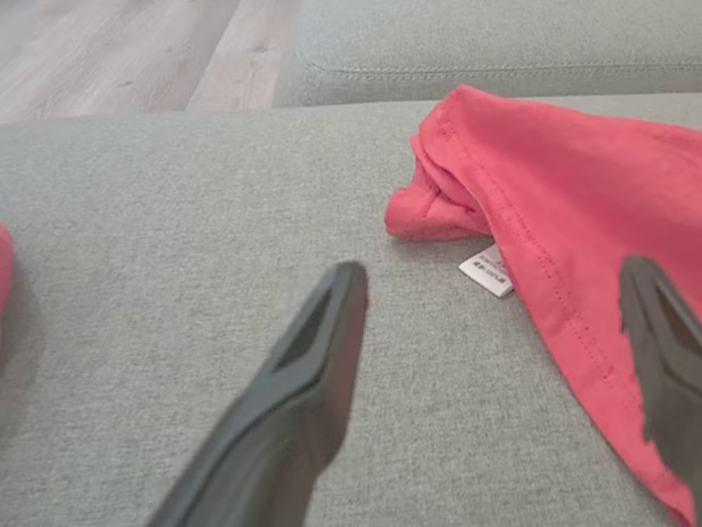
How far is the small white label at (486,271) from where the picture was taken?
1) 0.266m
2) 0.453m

1)

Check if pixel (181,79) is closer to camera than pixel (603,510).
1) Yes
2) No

2)

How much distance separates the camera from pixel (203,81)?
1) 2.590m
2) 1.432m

2)

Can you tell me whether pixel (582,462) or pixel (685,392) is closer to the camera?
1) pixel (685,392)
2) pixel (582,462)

1)

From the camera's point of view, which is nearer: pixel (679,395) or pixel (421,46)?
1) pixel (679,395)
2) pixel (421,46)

1)

